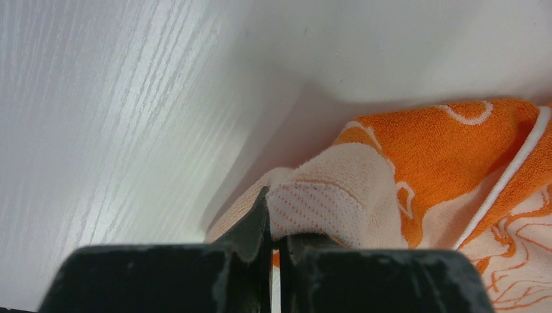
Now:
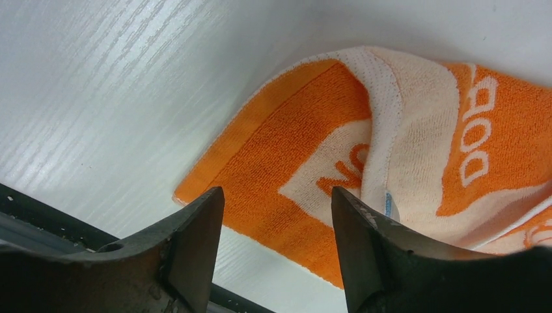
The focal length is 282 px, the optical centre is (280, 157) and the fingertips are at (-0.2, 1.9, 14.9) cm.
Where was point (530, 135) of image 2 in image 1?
[432, 155]
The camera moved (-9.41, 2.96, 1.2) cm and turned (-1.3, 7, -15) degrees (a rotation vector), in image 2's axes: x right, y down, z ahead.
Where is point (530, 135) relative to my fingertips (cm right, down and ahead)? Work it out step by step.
In image 1: (432, 155)
Lens distortion: small
With the camera's turn undone = (432, 155) rotated by (1.3, -7, 15) degrees = (387, 182)
Parallax in x = 387 − 530 = -143 px
Pixels from centre = 387 − 280 = 107 px
Depth = (focal length × move right − pixels from centre × move ahead) ÷ parallax = (282 × (-9.41) − 107 × 1.2) ÷ (-143) = (-2653.62 − 128.4) ÷ (-143) = -2782.02 ÷ (-143) = 19.5 cm
Right of the camera ≈ 17.6 cm
Down from the camera ≈ -1.5 cm
Offset = (right, down, depth) − fingertips = (17.6, -1.5, 19.5) − (-0.2, 1.9, 14.9) = (17.8, -3.4, 4.6) cm
Between the fingers? no
